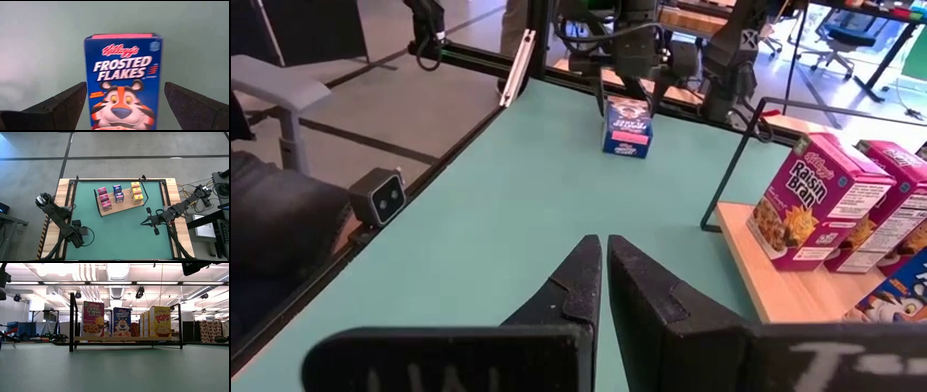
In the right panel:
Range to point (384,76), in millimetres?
2566 millimetres.
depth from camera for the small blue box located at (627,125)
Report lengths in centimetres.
54.3 centimetres.
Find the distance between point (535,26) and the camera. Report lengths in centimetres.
65.4 centimetres.
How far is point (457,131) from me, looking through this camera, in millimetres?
2142 millimetres.
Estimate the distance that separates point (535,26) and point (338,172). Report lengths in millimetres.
1538 millimetres.
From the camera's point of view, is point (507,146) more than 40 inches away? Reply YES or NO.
NO.
